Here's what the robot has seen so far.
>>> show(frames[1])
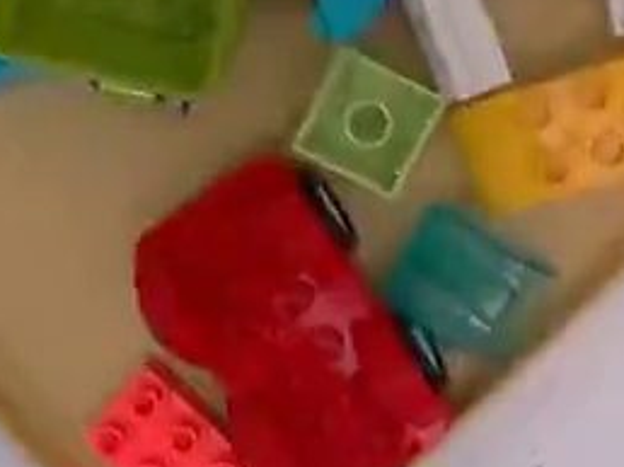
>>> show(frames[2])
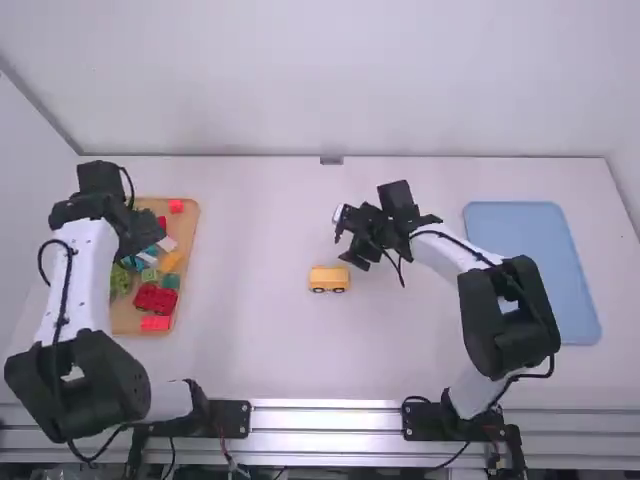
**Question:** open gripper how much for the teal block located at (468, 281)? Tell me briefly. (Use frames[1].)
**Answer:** 4.1 centimeters

